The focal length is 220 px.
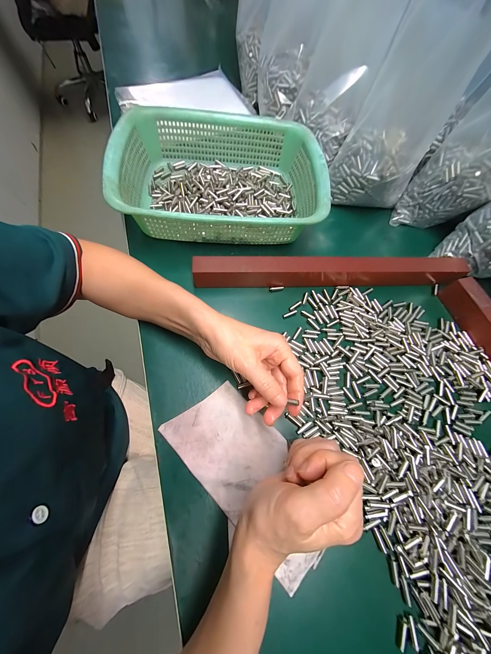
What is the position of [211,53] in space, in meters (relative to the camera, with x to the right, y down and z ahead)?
(-0.133, -1.058, 0.855)

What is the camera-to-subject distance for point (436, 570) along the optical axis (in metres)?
0.206

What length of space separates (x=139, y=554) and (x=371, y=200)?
61.1cm

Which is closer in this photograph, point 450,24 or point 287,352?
point 287,352

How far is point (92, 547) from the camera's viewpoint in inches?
11.22

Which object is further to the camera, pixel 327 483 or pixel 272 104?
pixel 272 104

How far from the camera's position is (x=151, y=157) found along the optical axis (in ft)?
1.216

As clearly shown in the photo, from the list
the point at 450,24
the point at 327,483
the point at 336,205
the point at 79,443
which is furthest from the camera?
the point at 336,205

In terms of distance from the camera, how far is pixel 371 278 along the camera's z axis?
1.141ft

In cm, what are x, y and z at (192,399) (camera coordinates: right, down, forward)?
(-6.2, 8.4, 25.9)

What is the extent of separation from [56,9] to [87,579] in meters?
2.356

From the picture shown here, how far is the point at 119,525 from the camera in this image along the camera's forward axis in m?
0.282

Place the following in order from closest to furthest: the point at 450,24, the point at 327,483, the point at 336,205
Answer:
1. the point at 327,483
2. the point at 450,24
3. the point at 336,205

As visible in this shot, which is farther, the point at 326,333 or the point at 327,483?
the point at 326,333

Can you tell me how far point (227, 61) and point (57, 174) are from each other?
3.723 ft

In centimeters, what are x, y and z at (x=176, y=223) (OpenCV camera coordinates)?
(-9.2, -13.7, 29.5)

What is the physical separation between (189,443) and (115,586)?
223 millimetres

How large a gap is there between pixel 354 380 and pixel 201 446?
0.199m

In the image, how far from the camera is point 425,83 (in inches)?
11.82

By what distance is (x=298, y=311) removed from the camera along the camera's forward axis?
316 millimetres

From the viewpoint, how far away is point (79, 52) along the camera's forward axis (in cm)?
141.5

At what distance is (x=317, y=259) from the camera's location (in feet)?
1.013

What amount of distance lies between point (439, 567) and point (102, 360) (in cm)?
57.0
